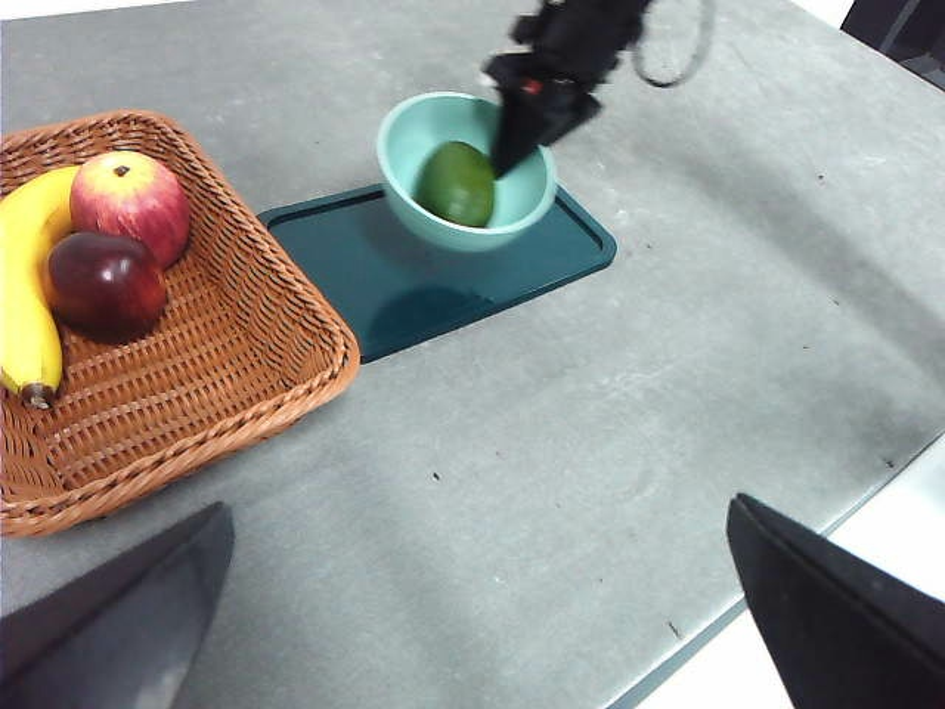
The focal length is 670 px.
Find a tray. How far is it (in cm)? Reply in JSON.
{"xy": [406, 282], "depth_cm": 50.5}
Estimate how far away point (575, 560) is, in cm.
38.9
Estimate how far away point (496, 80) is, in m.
0.465
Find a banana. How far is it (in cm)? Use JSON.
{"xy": [25, 310], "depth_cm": 37.6}
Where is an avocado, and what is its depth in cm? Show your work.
Pixel: (456, 182)
Edges: (422, 168), (495, 197)
Size in the image = √((495 - 422)² + (197 - 168)²) = 79 px
True size ≈ 5.7 cm
Depth = focal length × true size / size in the image = 670 × 5.7 / 79 = 48.3 cm
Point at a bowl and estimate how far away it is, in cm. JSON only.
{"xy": [409, 129], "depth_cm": 48.5}
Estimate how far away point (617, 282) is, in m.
0.549
